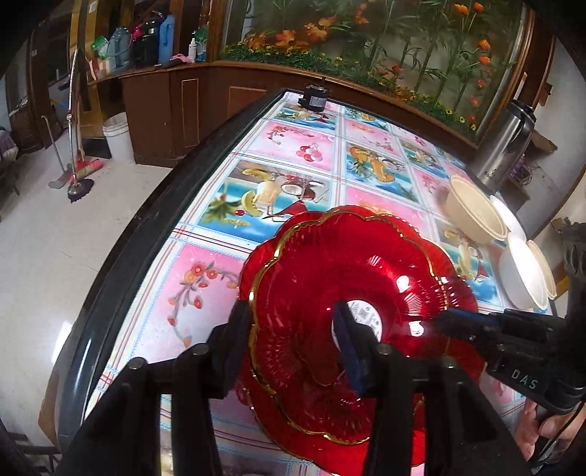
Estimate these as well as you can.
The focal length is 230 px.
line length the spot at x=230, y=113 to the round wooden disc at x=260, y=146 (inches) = not in frame
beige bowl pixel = x=471, y=212
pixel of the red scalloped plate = x=318, y=293
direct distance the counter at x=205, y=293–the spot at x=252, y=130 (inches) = 11.4
